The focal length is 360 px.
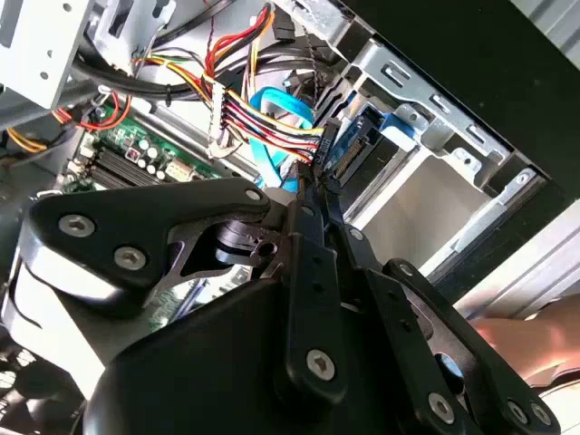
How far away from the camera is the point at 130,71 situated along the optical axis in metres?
0.25

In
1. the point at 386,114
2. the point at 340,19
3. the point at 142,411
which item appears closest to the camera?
the point at 142,411

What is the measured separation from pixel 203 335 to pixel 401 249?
217 millimetres

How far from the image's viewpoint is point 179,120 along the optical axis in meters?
0.32

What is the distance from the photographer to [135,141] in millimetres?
318

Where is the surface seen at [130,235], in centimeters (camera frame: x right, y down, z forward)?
(-3.3, 0.4, 7.5)

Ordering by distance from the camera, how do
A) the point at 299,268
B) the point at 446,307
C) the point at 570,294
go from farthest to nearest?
the point at 570,294 → the point at 446,307 → the point at 299,268

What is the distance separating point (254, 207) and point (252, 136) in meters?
0.07

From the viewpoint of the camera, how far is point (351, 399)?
68mm

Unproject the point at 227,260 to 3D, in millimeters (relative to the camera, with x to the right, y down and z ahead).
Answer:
(-19, 14, 112)

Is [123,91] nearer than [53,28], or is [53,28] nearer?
[53,28]

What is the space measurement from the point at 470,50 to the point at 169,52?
0.24m

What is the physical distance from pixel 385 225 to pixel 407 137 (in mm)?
146

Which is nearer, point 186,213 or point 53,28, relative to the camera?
point 186,213

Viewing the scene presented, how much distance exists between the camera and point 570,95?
0.14 m

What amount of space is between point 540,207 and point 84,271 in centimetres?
18.7

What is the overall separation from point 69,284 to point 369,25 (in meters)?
0.13

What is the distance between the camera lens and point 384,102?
170 mm

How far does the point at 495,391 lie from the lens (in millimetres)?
84

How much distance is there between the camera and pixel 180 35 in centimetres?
29.1

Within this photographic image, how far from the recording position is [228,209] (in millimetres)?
102

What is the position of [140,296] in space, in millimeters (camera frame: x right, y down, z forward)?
(-28, 16, 68)

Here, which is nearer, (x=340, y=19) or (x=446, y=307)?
(x=446, y=307)
